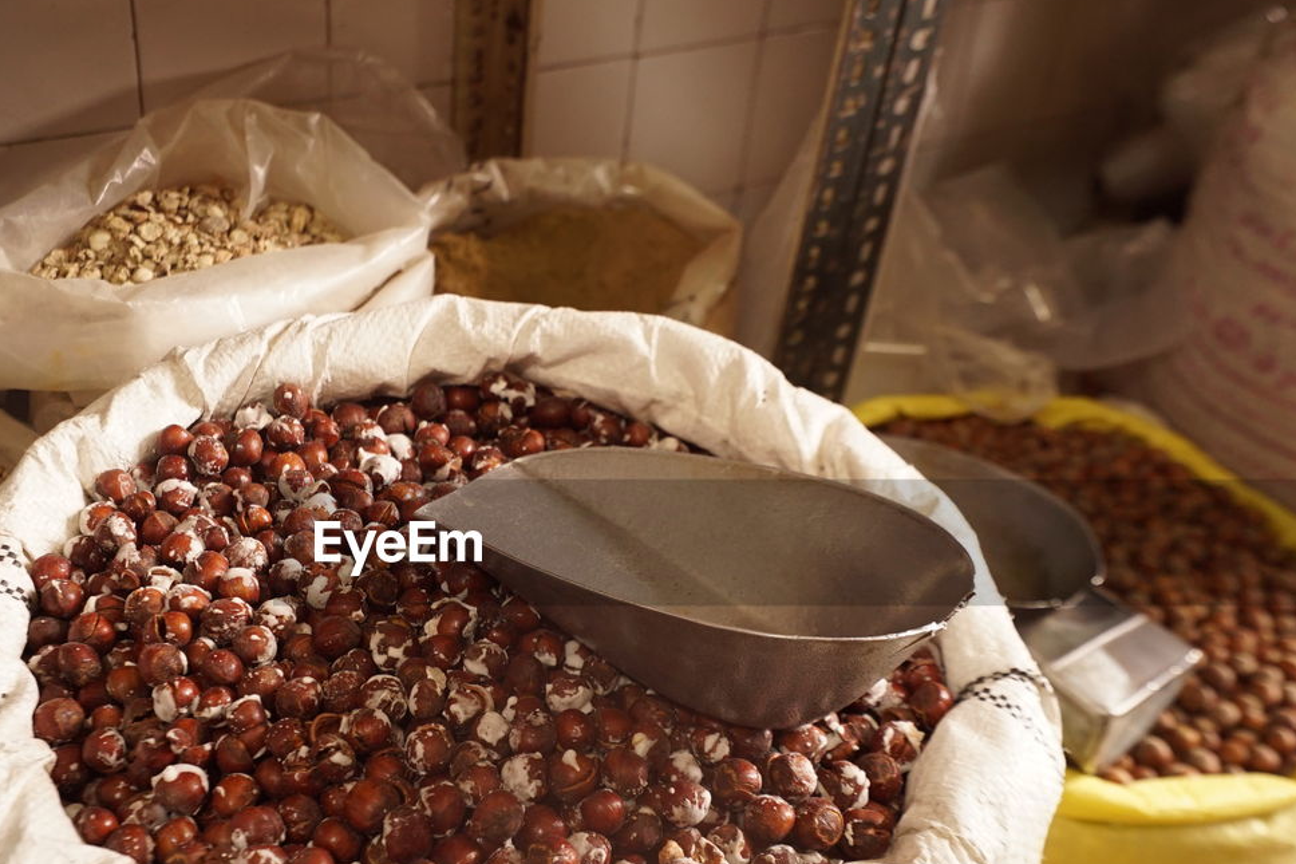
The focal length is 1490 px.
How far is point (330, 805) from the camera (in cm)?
57.9
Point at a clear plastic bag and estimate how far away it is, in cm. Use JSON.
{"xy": [174, 304], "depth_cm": 71.4}
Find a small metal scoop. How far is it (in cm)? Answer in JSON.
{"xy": [718, 571], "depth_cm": 66.5}
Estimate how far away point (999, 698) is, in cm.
61.9
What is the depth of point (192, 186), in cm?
82.9
